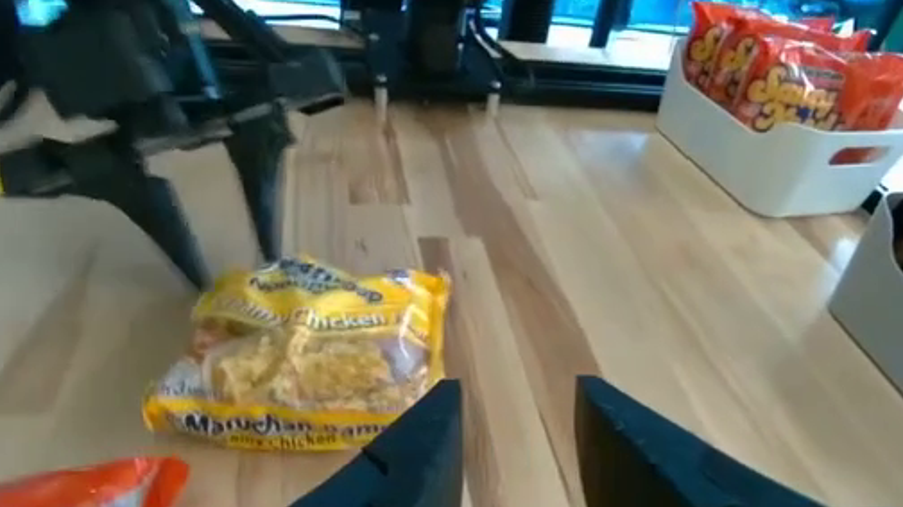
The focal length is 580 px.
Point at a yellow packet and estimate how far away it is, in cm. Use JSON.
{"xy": [309, 362], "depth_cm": 24.4}
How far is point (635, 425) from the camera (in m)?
0.082
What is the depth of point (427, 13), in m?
0.514
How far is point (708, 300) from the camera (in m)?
0.389
